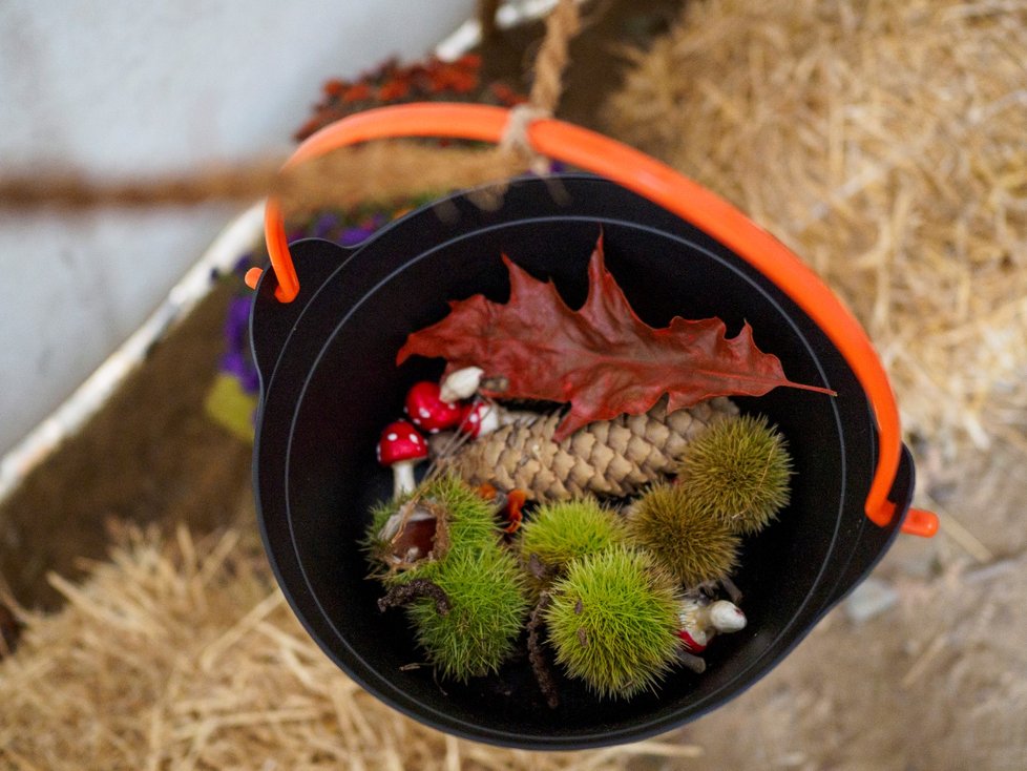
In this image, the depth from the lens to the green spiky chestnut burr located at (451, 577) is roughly 43.1 centimeters.
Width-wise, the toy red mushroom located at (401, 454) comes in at 1.9 centimeters.
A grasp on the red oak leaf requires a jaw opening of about 7.2 centimeters.
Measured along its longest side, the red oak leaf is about 16.3 centimeters.
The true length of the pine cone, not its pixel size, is 11.5 centimeters.
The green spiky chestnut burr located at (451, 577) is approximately 5.0 centimeters in width.
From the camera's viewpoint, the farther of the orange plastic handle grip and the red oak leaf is the red oak leaf.
